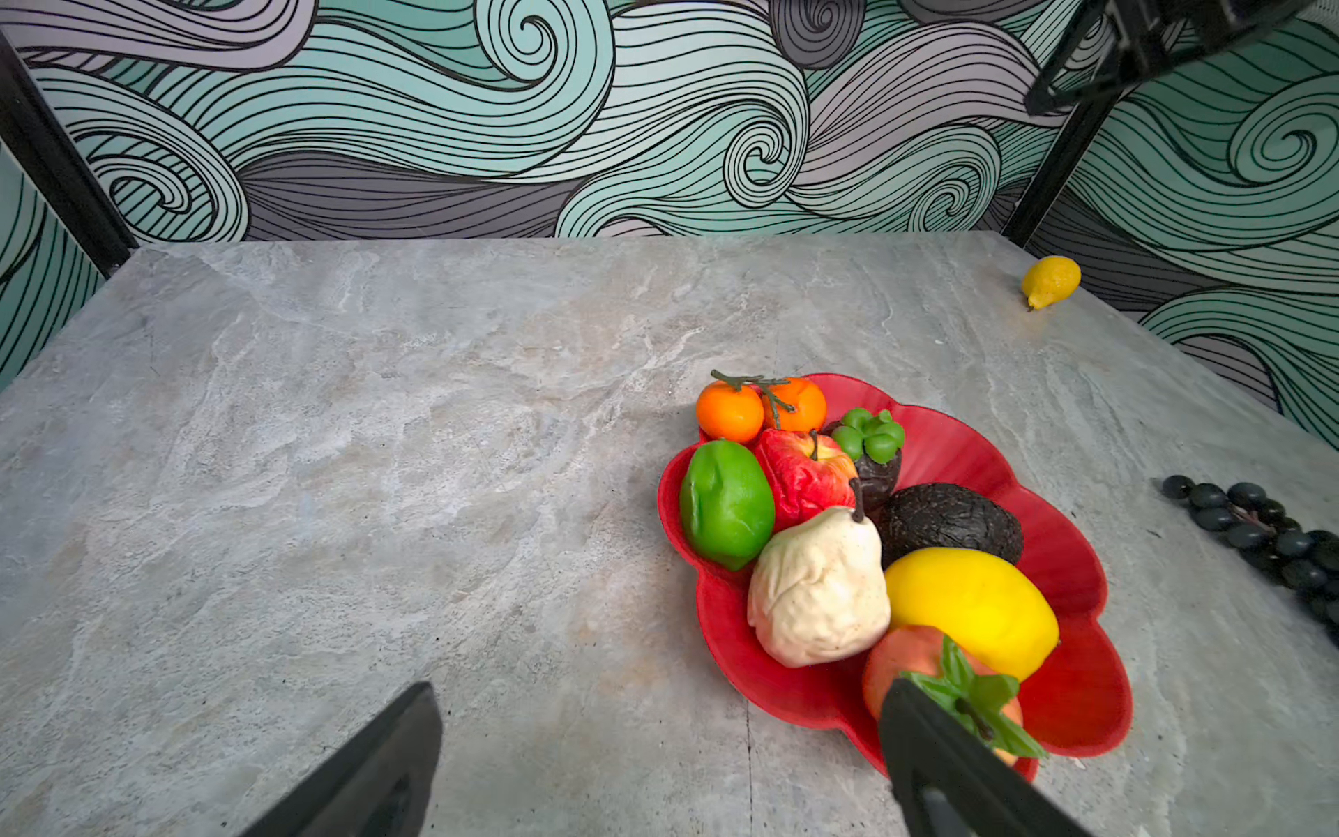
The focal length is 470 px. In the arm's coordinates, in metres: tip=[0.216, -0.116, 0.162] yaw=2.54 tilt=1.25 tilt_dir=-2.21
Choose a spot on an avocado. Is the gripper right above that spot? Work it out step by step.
Avocado: at (936, 513)
Going straight down, the gripper lands at: (617, 830)
Offset right in the image ≈ 0.182 m
Offset up in the image ≈ 0.135 m
Image right, in the arm's axes = (cos(yaw), sin(yaw)) = (cos(2.54), sin(2.54)) = (-0.824, 0.566)
Image up, in the arm's axes = (-sin(yaw), cos(yaw)) = (-0.566, -0.824)
Move = offset right × image right + offset up × image up = 0.182 × (-0.824, 0.566) + 0.135 × (-0.566, -0.824) = (-0.226, -0.008) m
Target = tip + move = (0.216, -0.116) + (-0.226, -0.008) = (-0.010, -0.124) m
Length of the move = √((-0.226)² + (-0.008)²) = 0.226 m
Lined up (within 0.02 m)? 0.226 ≥ 0.02, so no
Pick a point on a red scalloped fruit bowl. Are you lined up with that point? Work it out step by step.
Red scalloped fruit bowl: at (1076, 702)
Going straight down, the gripper lands at: (617, 830)
Offset right in the image ≈ 0.218 m
Offset up in the image ≈ 0.042 m
Image right, in the arm's axes = (cos(yaw), sin(yaw)) = (cos(2.54), sin(2.54)) = (-0.824, 0.566)
Image up, in the arm's axes = (-sin(yaw), cos(yaw)) = (-0.566, -0.824)
Move = offset right × image right + offset up × image up = 0.218 × (-0.824, 0.566) + 0.042 × (-0.566, -0.824) = (-0.203, 0.089) m
Target = tip + move = (0.216, -0.116) + (-0.203, 0.089) = (0.013, -0.027) m
Length of the move = √((-0.203)² + 0.089²) = 0.222 m
Lined up (within 0.02 m)? 0.222 ≥ 0.02, so no
